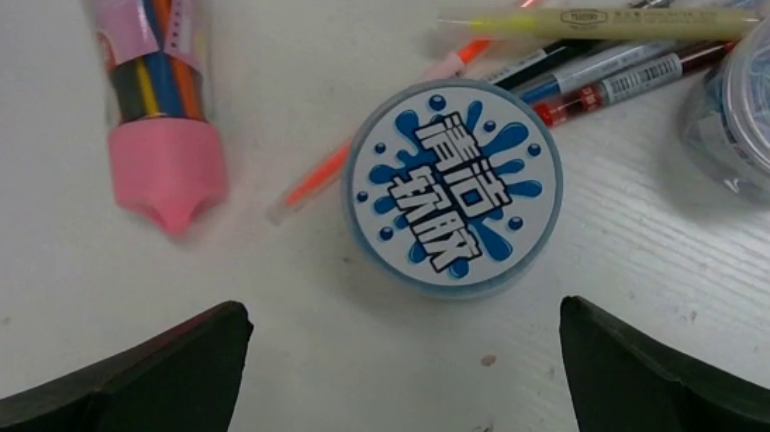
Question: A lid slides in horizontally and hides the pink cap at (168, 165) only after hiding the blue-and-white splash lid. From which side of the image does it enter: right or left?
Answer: right

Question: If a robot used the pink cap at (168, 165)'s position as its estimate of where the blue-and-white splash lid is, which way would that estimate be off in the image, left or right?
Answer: left

